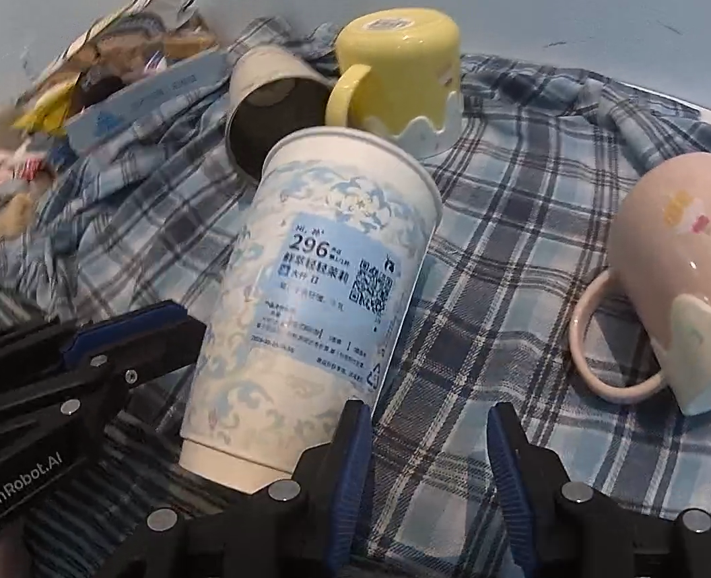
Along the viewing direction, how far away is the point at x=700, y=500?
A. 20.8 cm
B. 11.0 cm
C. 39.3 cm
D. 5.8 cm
B
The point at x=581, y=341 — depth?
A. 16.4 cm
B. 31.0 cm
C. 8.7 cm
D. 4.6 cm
A
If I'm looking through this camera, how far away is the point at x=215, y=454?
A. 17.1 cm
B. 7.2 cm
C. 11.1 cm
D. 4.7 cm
C
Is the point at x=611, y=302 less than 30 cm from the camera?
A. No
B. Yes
B
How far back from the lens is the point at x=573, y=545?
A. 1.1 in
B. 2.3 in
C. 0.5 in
B
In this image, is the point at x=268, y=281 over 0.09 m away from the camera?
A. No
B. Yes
B
